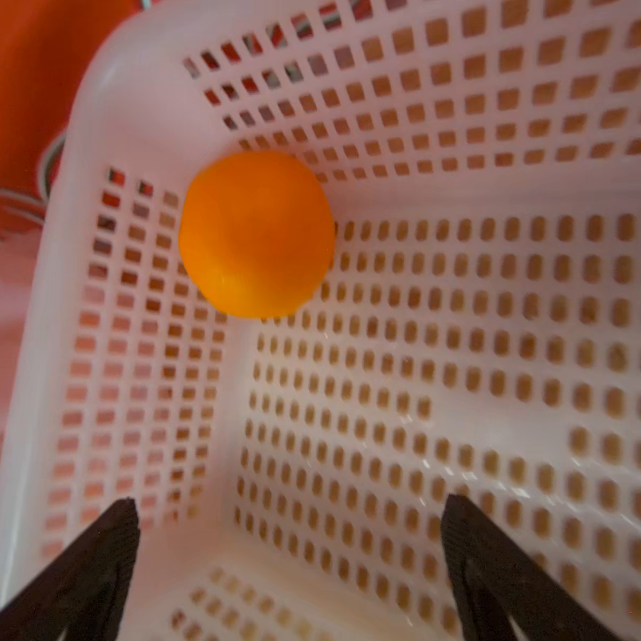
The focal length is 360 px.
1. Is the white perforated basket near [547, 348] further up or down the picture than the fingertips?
Up
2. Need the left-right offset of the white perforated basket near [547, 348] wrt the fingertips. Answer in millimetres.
right 102
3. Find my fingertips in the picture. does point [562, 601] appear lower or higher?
Lower
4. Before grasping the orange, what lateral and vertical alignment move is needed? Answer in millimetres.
left 16, up 52
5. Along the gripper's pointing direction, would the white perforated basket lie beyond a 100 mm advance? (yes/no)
No
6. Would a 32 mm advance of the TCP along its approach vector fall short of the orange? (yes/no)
Yes
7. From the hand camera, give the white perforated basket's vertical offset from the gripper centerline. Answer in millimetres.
up 11
